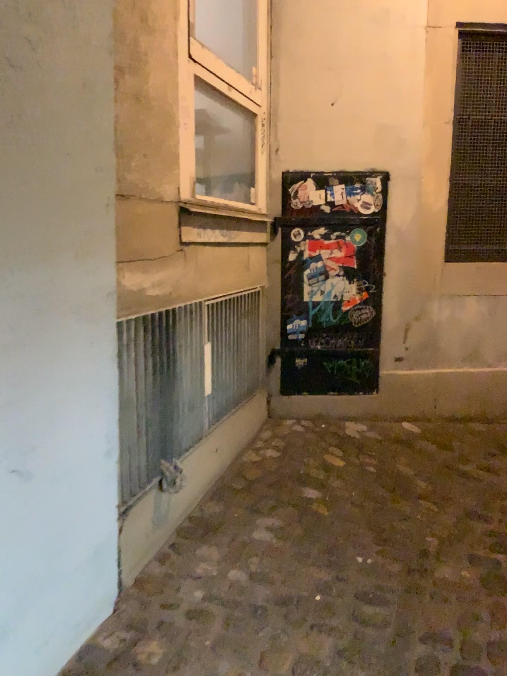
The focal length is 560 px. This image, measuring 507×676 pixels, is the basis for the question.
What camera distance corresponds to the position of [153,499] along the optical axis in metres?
1.95

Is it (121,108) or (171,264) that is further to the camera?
(171,264)

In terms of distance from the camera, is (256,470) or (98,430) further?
(256,470)

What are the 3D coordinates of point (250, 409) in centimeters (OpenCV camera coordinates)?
(-1, 42, 303)

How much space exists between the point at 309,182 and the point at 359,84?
57 centimetres

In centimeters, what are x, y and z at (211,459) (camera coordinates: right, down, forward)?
(-18, 58, 253)

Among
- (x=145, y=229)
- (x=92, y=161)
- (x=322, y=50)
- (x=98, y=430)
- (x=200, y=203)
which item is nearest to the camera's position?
(x=92, y=161)

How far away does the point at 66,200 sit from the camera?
1.41m

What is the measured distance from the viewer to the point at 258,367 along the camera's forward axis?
3141mm

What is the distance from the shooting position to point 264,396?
3.21m

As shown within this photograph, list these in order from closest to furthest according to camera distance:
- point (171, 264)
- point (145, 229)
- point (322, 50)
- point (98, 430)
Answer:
point (98, 430) → point (145, 229) → point (171, 264) → point (322, 50)

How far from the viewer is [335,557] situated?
206 centimetres

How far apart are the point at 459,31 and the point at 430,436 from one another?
2.23m

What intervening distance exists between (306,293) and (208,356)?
911 mm

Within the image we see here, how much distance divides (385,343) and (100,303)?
206 centimetres

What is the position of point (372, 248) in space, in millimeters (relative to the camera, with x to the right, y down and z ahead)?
(673, -462, 3166)

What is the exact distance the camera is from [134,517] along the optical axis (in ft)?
6.17

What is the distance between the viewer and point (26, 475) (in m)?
1.36

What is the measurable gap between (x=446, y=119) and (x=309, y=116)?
75 cm

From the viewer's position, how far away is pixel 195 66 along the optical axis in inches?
86.4

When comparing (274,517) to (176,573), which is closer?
(176,573)

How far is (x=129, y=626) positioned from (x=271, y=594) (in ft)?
1.53

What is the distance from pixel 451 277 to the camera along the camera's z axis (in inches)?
127
